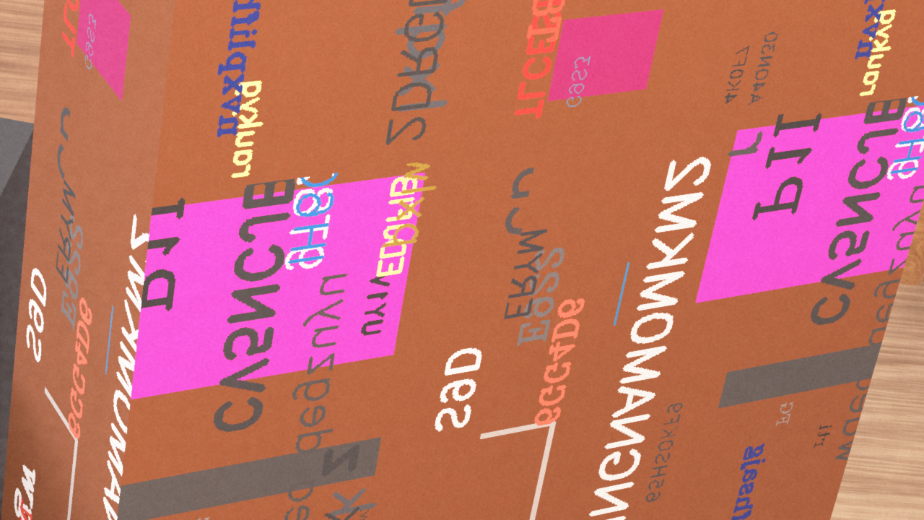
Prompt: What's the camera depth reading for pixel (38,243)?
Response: Maybe 52.1 cm.

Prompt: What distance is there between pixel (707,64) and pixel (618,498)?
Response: Around 10.8 cm, point to point.

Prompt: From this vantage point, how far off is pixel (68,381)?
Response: About 51.7 cm from the camera.

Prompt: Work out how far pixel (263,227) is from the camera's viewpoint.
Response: Depth: 48.1 cm.

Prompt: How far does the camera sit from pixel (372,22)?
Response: 46.8 cm or so.

